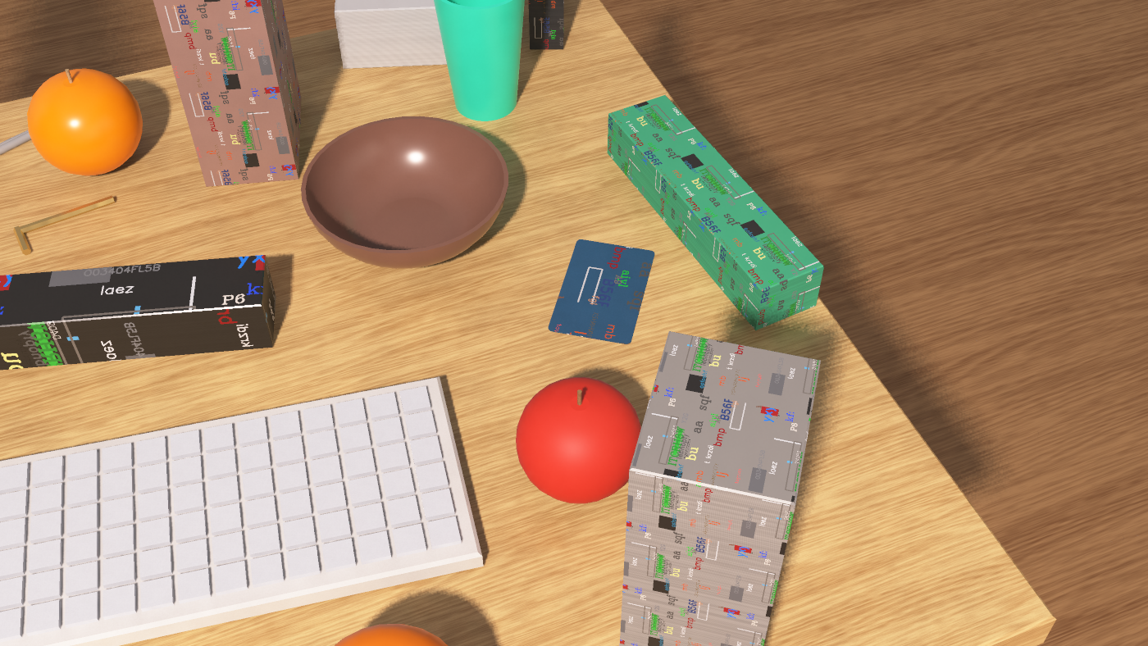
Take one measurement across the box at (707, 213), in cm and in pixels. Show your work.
Real span ≈ 5.8 cm
Opposite edges: (678, 238), (744, 182)
Span in the image = √((744 - 678)² + (238 - 182)²) = 87 px
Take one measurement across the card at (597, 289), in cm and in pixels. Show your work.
Real span ≈ 5.4 cm
Opposite edges: (563, 280), (641, 301)
Span in the image = √((641 - 563)² + (301 - 280)²) = 81 px
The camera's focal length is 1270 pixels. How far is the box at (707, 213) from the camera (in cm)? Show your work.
Depth = focal length · real span / span in the image = 1270 · 5.8 / 87 = 84.7 cm
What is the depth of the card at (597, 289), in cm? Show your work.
Depth = focal length · real span / span in the image = 1270 · 5.4 / 81 = 84.7 cm
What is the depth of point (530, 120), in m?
0.952
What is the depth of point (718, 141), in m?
1.972
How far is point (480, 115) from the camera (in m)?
0.946
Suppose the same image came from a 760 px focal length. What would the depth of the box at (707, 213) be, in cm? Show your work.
Depth = focal length · real span / span in the image = 760 · 5.8 / 87 = 50.7 cm
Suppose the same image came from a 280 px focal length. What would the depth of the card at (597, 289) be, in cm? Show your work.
Depth = focal length · real span / span in the image = 280 · 5.4 / 81 = 18.7 cm
